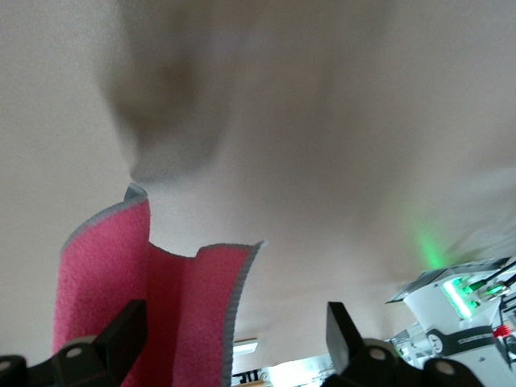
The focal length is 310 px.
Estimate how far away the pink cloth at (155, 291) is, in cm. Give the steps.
Actual size ≈ 9.8 cm
Edge pixels: (59, 271), (236, 308)
Size in the image = √((236 - 59)² + (308 - 271)²) = 181 px
Depth = focal length × actual size / size in the image = 310 × 9.8 / 181 = 16.8 cm
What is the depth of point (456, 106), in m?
0.274
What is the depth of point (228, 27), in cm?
18.4
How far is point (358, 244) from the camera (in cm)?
46.2
